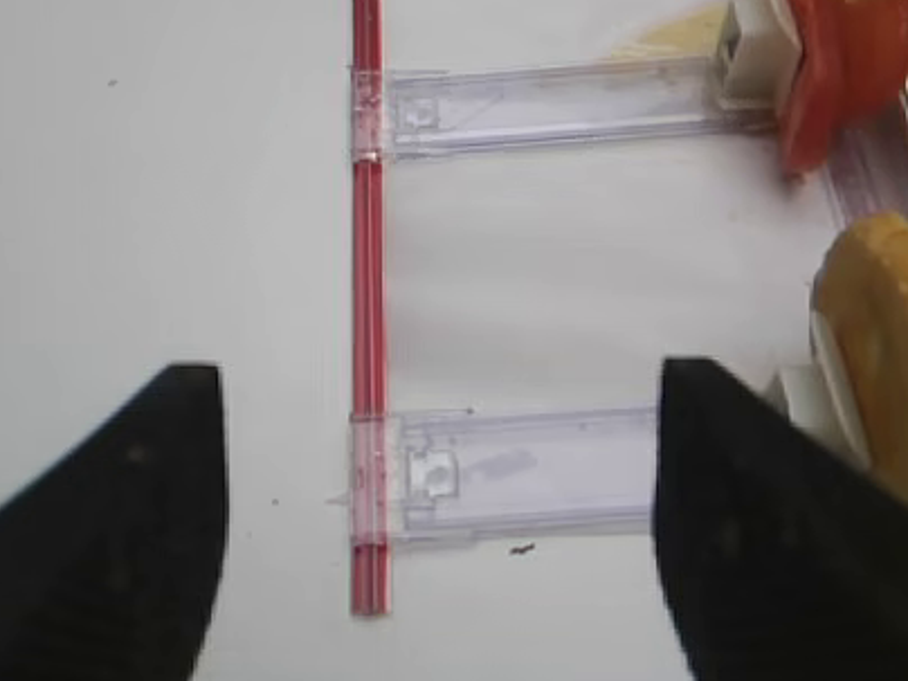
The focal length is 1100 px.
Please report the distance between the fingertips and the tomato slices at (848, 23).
approximately 28.2 centimeters

